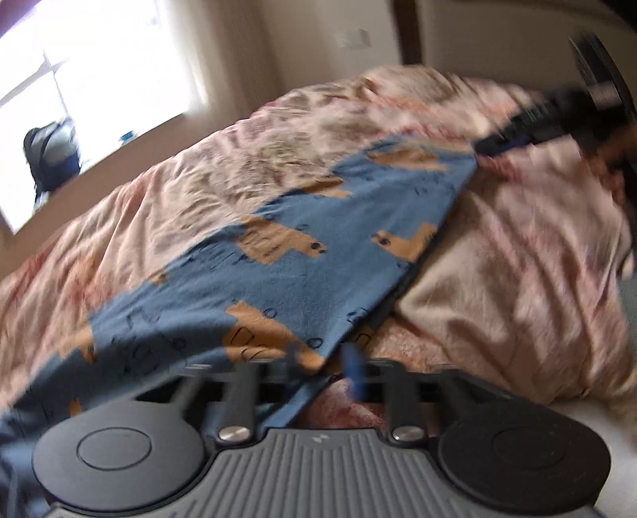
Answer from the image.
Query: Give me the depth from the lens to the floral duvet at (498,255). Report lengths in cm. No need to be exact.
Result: 20
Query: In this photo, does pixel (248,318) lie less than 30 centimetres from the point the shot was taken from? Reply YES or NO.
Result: YES
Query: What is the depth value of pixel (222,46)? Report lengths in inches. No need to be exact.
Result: 49
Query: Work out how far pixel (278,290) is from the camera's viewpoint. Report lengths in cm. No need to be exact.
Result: 22
